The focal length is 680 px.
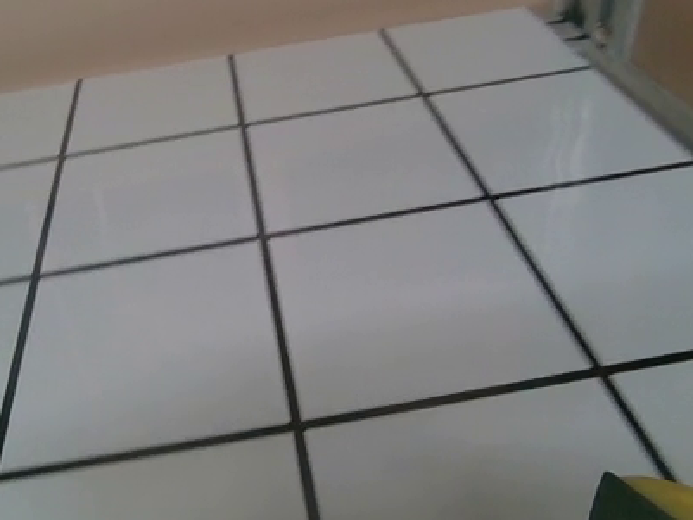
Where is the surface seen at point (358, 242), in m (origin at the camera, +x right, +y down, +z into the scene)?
(0.005, -0.007, 0.288)

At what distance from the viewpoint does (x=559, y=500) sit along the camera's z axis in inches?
7.76

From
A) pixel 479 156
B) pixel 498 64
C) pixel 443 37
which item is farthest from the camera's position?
pixel 443 37

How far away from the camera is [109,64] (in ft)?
1.48

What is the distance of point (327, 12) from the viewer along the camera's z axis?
46.7 centimetres

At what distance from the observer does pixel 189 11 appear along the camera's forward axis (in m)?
0.45

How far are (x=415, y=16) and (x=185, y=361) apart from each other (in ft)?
1.10

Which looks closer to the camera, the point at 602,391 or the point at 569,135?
the point at 602,391

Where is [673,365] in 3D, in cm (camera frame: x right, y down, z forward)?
(10.5, 3.4, 23.1)

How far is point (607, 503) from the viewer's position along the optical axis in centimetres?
9.2

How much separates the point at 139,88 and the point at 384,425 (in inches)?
11.32

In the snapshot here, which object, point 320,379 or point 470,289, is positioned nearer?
point 320,379

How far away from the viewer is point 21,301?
27.1 centimetres

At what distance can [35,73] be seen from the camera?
0.44m

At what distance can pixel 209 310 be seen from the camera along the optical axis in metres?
0.26

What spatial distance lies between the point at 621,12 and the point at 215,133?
0.30 metres

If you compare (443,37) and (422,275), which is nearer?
(422,275)

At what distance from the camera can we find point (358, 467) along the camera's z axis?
20.7cm

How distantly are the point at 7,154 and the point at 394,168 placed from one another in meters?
0.21

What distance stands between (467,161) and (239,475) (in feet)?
0.62

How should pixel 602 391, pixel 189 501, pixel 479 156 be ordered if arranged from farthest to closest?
pixel 479 156 > pixel 602 391 > pixel 189 501

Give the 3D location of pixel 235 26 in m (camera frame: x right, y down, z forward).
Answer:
(-0.075, -0.158, 0.457)

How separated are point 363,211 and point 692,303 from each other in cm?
13.0
